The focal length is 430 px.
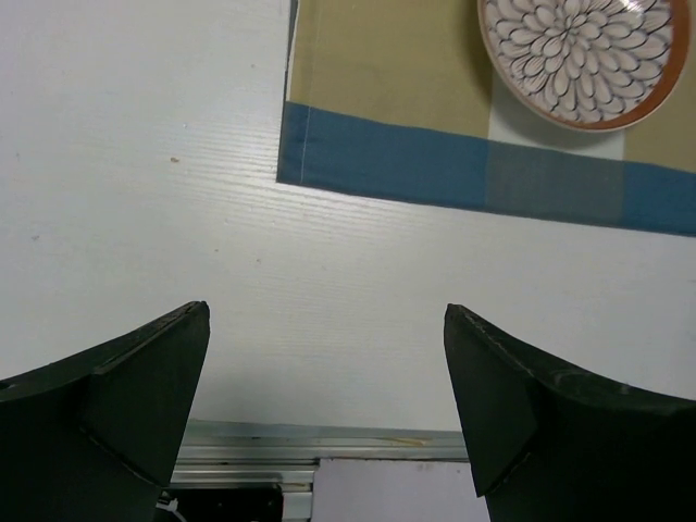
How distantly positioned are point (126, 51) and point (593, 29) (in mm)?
413

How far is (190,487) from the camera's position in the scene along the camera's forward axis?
0.34 meters

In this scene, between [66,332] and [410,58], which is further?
[410,58]

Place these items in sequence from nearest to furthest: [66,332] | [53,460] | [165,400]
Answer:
[53,460], [165,400], [66,332]

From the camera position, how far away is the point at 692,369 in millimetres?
416

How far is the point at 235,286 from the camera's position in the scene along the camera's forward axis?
0.35 meters

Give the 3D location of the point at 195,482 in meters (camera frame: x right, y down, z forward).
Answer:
(-0.116, 0.173, 0.338)

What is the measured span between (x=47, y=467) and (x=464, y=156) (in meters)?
0.37

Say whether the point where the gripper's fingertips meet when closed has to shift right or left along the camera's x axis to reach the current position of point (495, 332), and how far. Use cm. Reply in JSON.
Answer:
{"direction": "right", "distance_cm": 4.7}

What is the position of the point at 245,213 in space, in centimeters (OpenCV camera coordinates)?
(-7.8, -4.2, 35.0)

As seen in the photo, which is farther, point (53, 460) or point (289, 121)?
point (289, 121)

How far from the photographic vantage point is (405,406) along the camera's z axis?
1.215ft

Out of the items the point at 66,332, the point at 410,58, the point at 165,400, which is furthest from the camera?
the point at 410,58

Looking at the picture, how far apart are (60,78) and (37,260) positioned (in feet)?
0.47

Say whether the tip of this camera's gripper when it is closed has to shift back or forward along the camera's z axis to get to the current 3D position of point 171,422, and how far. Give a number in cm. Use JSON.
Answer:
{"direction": "back", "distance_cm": 3.1}

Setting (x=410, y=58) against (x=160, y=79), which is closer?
(x=160, y=79)

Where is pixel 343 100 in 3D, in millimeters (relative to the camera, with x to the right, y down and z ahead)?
(3, -140, 361)

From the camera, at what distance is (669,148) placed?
410mm

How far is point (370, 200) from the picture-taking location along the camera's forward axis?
366mm

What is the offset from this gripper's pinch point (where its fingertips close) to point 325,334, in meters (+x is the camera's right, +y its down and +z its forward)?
(-0.007, 0.041, 0.211)

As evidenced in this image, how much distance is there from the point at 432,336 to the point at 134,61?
33.5 centimetres

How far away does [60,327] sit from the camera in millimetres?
328

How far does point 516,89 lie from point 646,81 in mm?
139

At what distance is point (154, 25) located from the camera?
0.34m

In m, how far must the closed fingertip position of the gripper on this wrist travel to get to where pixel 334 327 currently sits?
0.21

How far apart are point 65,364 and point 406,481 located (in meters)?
0.34

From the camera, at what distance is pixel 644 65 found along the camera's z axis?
0.39 m
